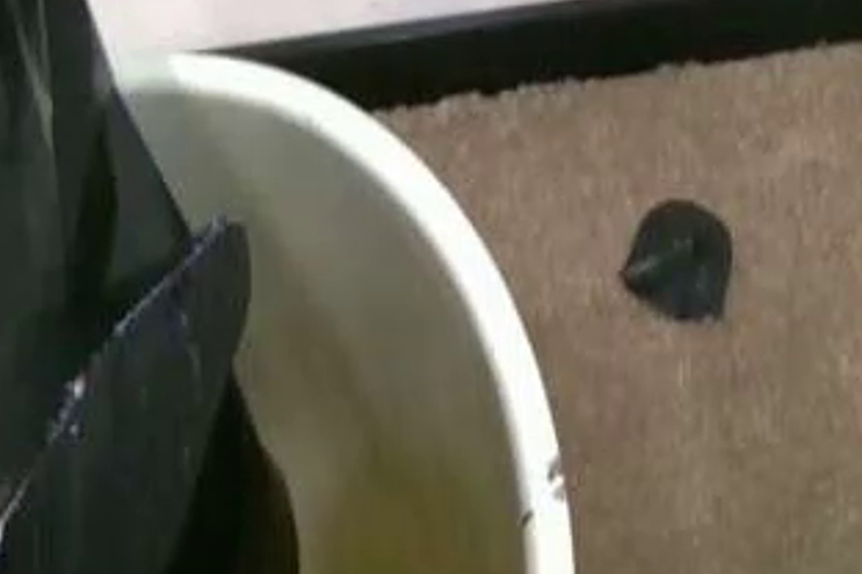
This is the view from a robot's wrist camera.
Q1. What's the z-distance of the small black scrap at (678, 269) from the camera? Roughly is fine.
A1. ~542 mm

Q2. I'm wondering whether the small black scrap at (678, 269) is less wide than 100 mm.
A2. Yes

